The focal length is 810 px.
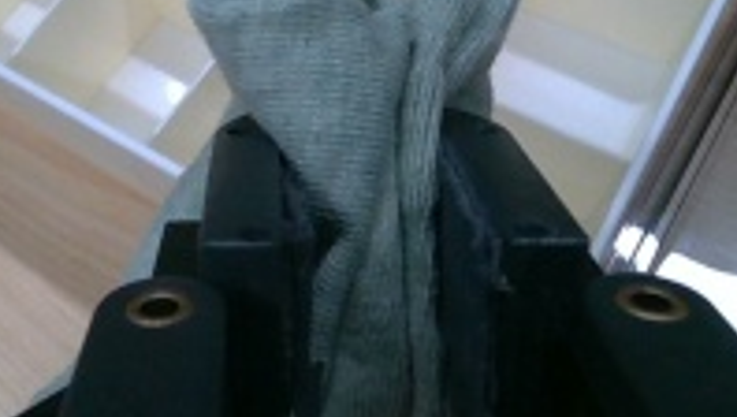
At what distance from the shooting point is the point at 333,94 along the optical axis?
0.285ft

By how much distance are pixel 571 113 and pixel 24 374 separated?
0.193m

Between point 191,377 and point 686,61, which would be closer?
point 191,377

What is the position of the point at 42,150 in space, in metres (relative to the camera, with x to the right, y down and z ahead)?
(-0.117, -0.020, 0.280)

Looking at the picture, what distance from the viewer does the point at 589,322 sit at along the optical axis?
6.9 cm

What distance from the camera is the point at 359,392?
90mm

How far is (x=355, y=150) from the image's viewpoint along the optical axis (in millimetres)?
87

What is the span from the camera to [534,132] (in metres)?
0.261

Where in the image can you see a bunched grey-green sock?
(355,68)

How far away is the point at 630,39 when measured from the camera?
0.268 m

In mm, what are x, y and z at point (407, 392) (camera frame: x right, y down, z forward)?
(4, 20, 92)

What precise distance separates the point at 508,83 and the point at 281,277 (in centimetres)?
21.4

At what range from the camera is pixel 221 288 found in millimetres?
73

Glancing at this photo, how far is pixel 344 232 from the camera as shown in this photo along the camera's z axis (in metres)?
0.088

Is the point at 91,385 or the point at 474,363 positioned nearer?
the point at 91,385

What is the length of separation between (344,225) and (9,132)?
0.237 meters

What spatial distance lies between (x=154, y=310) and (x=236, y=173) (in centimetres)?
2.1

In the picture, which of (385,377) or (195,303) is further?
(385,377)
